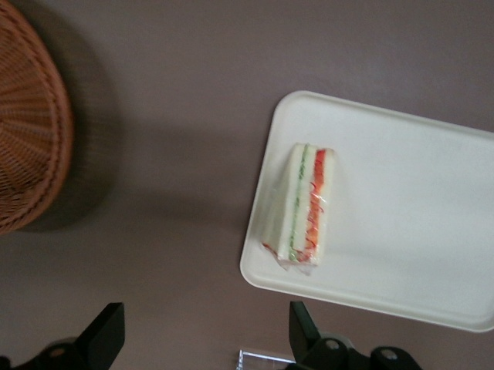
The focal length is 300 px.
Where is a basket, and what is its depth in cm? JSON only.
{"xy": [31, 131], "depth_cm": 36.7}
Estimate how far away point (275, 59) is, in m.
0.348
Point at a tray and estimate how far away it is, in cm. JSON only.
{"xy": [401, 230], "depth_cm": 39.4}
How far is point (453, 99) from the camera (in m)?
0.350
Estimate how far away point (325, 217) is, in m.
0.314
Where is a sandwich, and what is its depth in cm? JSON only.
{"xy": [302, 206], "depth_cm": 31.8}
